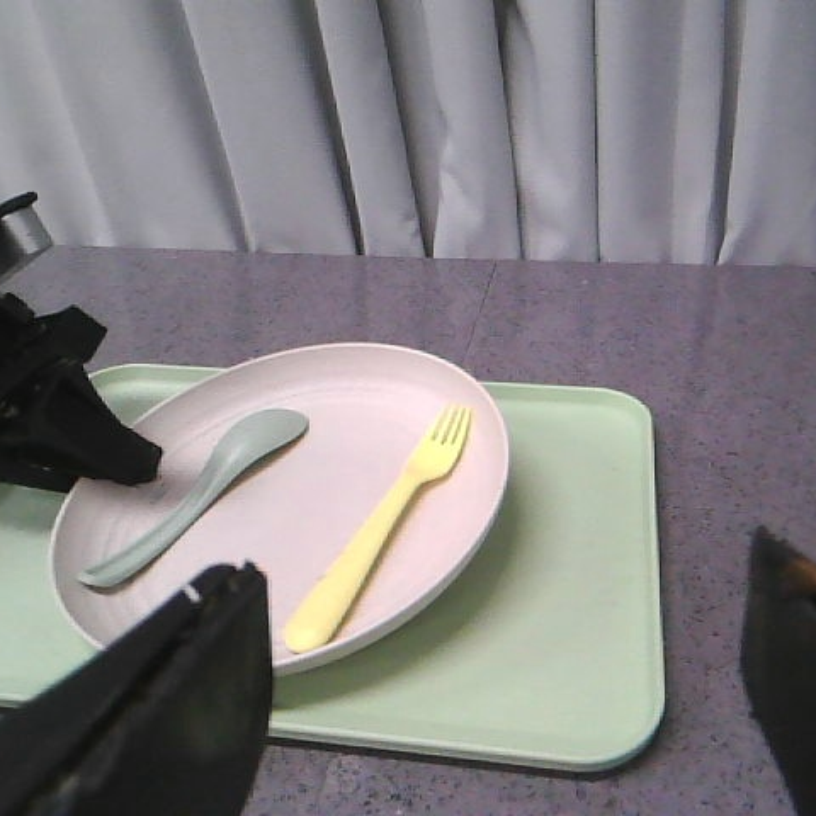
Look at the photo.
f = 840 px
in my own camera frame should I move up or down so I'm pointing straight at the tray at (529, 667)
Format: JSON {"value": "down"}
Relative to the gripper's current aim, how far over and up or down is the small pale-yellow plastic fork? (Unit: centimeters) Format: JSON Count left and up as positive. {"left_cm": 8.0, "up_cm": -15.9}
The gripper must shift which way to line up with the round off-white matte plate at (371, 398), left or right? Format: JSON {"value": "left"}
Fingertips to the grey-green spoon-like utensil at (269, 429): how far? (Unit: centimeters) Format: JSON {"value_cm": 40.1}
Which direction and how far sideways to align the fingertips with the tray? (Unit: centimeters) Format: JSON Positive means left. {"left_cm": -1.5}
